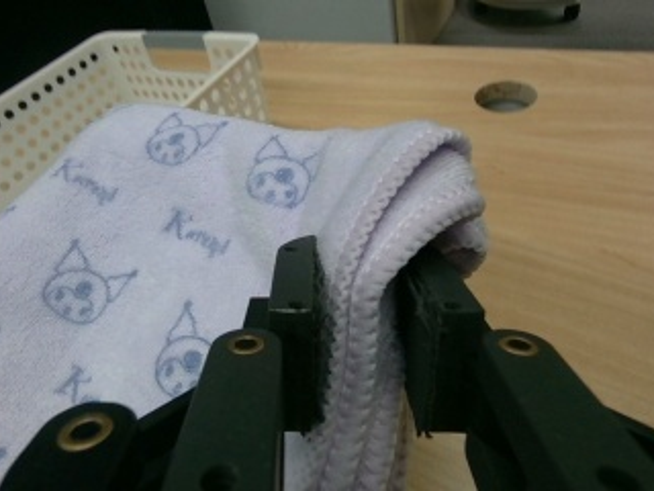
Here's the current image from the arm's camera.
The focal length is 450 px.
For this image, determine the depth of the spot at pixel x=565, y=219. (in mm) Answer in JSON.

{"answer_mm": 279}

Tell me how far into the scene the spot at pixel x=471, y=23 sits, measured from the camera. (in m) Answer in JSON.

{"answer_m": 1.700}

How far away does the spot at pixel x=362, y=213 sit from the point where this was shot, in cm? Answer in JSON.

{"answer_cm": 9.1}

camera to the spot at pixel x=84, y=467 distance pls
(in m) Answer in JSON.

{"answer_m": 0.051}

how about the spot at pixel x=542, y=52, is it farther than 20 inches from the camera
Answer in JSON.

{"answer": false}

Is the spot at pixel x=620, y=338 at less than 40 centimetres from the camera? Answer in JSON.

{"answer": true}

